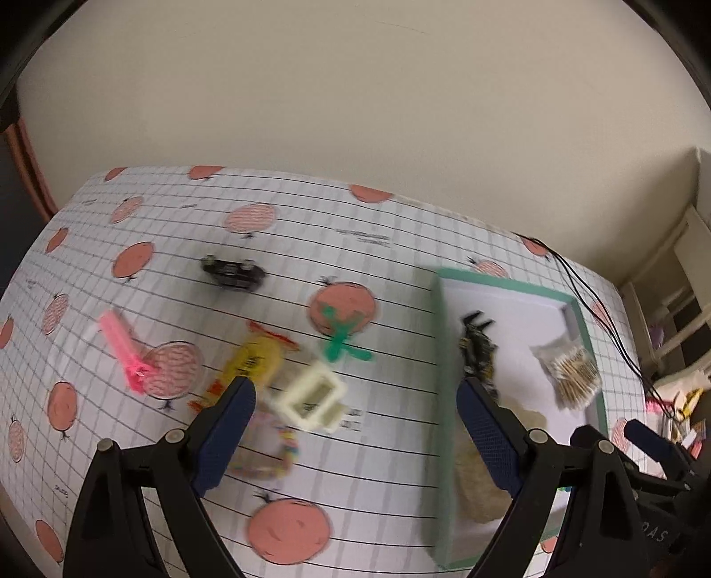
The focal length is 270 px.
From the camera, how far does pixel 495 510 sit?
15.5 cm

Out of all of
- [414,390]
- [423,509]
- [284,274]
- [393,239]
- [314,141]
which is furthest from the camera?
[314,141]

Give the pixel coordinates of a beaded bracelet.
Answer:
(267, 449)

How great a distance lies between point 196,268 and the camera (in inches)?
10.92

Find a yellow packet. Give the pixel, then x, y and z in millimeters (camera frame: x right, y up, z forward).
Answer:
[251,365], at (-82, -47, 204)

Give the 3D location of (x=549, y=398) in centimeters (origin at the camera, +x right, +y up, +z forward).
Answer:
(22.3, -10.5, 24.1)

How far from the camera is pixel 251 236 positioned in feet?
1.02

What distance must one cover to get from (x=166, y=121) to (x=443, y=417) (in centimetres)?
65.9

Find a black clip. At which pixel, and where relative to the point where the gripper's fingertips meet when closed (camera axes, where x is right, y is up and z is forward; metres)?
[233, 271], offset (-0.117, 0.068, 0.116)

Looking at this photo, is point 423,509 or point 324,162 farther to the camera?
point 324,162

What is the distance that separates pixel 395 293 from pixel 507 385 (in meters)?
0.16

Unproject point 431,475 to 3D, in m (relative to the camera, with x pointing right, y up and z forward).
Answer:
(0.066, -0.146, 0.196)

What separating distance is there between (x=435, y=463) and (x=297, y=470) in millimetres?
118

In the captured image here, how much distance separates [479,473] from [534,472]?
0.541 feet

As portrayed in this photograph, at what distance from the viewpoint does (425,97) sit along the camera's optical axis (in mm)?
298

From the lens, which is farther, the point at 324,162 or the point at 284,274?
the point at 324,162

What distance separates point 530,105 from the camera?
0.832 ft

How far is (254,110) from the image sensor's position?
0.34 metres

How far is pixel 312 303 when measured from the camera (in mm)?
273

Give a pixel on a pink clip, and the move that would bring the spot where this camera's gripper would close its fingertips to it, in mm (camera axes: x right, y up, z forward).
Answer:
(125, 351), offset (-217, -9, 58)

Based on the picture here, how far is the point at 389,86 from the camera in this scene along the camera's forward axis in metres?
0.30
